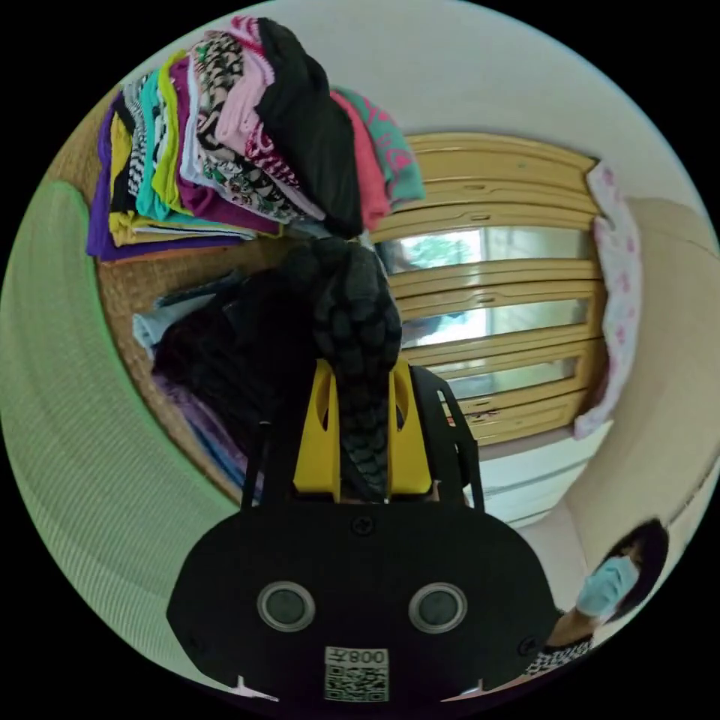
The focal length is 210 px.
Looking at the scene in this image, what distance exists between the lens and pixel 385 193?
412 mm

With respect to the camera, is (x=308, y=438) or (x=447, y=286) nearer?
(x=308, y=438)

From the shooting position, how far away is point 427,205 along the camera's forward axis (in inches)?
25.01

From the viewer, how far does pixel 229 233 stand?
10.15 inches

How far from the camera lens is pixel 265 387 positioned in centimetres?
14.4

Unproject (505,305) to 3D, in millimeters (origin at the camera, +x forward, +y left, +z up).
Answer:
(810, -641, 275)

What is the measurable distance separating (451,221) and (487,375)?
0.763 m

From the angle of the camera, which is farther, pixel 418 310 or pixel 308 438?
pixel 418 310

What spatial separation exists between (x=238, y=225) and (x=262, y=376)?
223 mm

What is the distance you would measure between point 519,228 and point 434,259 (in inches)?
16.84

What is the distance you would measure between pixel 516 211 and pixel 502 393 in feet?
3.025

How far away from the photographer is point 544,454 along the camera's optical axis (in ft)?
4.012

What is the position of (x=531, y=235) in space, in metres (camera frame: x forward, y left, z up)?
(0.642, -0.733, 0.575)

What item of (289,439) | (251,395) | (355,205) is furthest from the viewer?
(355,205)

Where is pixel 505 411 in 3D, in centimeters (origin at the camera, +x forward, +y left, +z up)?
(109.2, -84.8, -27.2)

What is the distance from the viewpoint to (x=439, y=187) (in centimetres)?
59.0

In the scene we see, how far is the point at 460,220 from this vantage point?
64.7 centimetres

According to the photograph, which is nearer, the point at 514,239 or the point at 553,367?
the point at 514,239

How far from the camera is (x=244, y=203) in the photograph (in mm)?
174

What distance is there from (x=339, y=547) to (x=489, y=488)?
81.19 inches

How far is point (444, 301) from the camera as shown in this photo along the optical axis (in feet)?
2.785

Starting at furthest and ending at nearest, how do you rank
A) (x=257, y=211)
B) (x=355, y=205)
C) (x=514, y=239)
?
1. (x=514, y=239)
2. (x=355, y=205)
3. (x=257, y=211)

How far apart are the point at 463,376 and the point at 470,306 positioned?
1.198 feet
